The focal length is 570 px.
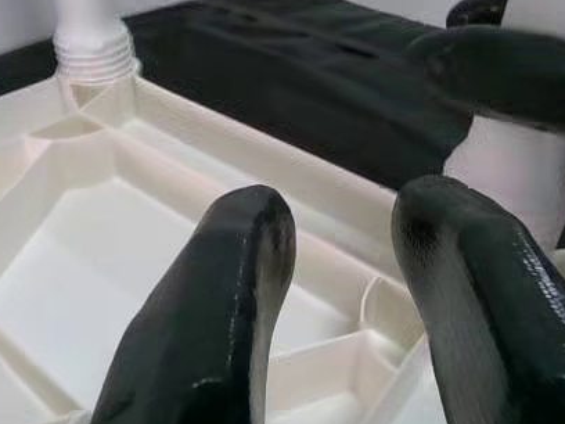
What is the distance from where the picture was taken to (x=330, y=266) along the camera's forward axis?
0.243 meters

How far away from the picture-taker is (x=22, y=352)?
225 mm

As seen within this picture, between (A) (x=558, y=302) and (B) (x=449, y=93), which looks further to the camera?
(B) (x=449, y=93)

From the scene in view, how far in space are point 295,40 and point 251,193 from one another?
0.464m

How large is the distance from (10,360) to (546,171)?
0.699 feet

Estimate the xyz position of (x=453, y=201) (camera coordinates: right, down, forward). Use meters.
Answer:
(0.025, -0.002, 0.083)

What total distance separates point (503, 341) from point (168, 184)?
25.7cm

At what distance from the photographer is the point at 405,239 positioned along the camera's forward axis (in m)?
0.097

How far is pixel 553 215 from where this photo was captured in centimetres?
20.9

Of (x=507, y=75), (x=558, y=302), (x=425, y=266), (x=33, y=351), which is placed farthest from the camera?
(x=33, y=351)

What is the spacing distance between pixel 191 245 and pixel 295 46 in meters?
0.466

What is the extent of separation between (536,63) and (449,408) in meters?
0.109

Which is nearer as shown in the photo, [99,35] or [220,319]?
[220,319]

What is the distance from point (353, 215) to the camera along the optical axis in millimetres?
276

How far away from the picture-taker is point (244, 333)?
6.2cm

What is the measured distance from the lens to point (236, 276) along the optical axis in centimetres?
6.8

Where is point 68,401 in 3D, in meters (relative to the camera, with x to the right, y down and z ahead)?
(-0.077, 0.068, 0.210)

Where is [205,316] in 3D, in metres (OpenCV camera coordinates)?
(-0.008, 0.012, 0.064)

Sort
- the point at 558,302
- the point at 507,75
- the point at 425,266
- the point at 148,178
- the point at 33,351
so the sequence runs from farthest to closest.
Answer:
the point at 148,178, the point at 33,351, the point at 507,75, the point at 425,266, the point at 558,302

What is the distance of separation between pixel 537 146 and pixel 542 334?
143 mm

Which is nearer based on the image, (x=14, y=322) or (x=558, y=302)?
(x=558, y=302)

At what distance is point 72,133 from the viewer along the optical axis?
1.091 ft

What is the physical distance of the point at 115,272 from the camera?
27.0cm
